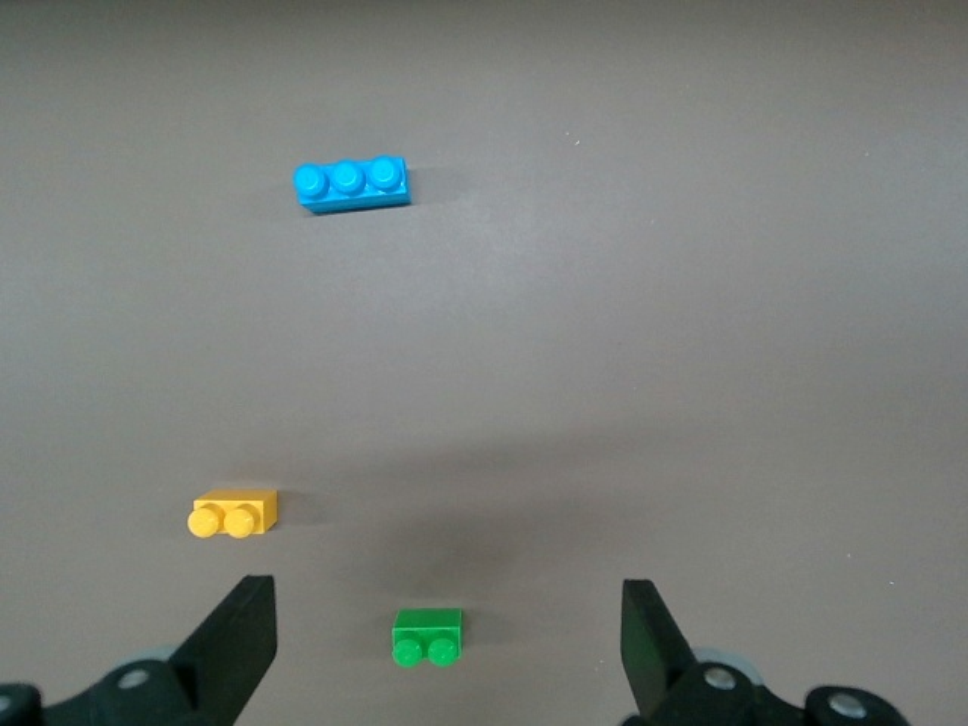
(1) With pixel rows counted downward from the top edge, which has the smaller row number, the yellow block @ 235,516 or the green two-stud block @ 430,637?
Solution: the yellow block
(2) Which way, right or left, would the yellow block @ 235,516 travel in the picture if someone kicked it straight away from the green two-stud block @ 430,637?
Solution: left
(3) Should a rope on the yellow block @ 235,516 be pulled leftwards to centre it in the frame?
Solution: no
